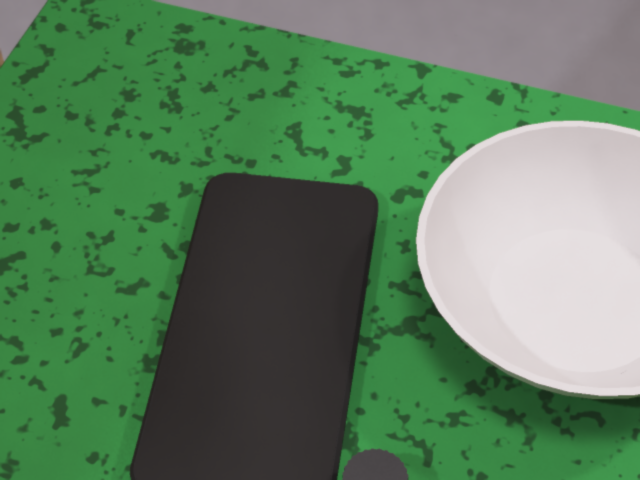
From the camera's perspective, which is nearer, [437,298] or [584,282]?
[437,298]

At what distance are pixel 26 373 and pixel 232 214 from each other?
0.348 feet

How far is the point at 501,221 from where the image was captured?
0.53 m

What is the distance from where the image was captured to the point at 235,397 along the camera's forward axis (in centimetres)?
47.8

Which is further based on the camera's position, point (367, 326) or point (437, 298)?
point (367, 326)

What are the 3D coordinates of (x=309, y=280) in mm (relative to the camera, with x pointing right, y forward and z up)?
(-4, 511, -16)

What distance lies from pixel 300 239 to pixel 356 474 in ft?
0.37

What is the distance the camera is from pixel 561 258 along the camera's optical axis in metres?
0.52

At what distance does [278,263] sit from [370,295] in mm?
39

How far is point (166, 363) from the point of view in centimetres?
48.8

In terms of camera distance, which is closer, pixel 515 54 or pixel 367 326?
pixel 367 326

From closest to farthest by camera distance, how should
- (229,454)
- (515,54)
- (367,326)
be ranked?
(229,454) < (367,326) < (515,54)

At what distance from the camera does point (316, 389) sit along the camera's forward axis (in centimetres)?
48.0

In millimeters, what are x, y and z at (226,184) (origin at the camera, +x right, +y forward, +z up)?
(-40, 543, 24)

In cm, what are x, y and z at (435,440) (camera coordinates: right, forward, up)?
(4.3, 47.5, -7.4)

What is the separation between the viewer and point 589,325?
1.643 feet

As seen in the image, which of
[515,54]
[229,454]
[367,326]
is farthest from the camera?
[515,54]

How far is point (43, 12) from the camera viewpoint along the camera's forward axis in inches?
24.57

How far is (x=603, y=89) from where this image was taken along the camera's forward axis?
5.673ft

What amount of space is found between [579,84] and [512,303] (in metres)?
1.28

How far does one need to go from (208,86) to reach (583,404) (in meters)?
0.23

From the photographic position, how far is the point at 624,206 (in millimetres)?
527

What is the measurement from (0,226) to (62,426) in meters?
0.10
